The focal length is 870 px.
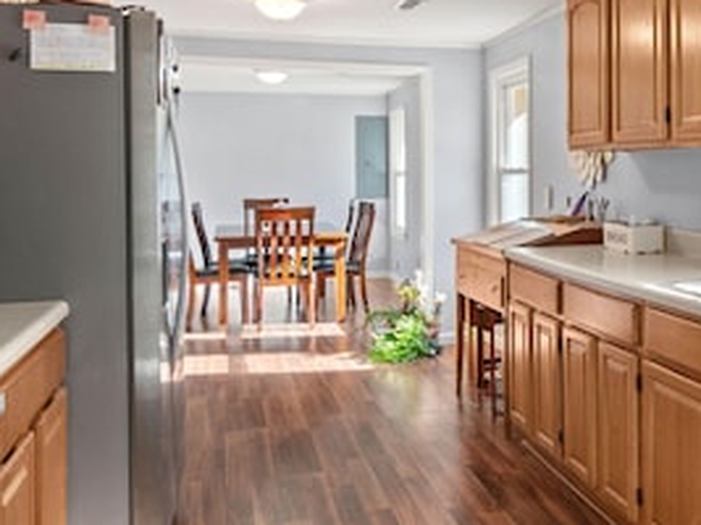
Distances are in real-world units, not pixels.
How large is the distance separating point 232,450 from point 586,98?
216 cm

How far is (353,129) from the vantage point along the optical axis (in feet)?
34.8

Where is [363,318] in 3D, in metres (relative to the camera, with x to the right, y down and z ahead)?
(0.14, 0.44, 7.28)

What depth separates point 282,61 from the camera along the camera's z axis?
619 centimetres

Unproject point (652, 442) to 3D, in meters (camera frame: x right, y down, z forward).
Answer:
(0.91, 0.55, 2.56)

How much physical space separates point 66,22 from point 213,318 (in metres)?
5.34

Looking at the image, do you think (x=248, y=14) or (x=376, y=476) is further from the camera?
(x=248, y=14)

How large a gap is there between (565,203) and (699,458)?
2794 millimetres

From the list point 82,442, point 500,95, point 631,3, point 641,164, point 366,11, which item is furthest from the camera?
point 500,95

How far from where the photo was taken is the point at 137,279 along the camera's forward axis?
2641mm

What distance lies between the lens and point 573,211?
4697mm

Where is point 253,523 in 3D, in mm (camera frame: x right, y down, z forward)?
(-303, 887, 3239)

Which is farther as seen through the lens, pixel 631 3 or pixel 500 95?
pixel 500 95

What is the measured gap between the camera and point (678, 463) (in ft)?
7.90

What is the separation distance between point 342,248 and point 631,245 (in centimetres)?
383

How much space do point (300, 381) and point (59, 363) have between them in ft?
9.08

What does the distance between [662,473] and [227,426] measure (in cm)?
240

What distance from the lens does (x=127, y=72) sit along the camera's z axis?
8.49 ft

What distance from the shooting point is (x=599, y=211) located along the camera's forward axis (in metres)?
4.38

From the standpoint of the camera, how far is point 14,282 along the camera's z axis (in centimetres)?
262

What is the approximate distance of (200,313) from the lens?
7941 mm

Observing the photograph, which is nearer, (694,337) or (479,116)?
(694,337)

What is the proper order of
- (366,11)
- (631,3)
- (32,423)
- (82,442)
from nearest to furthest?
(32,423) → (82,442) → (631,3) → (366,11)
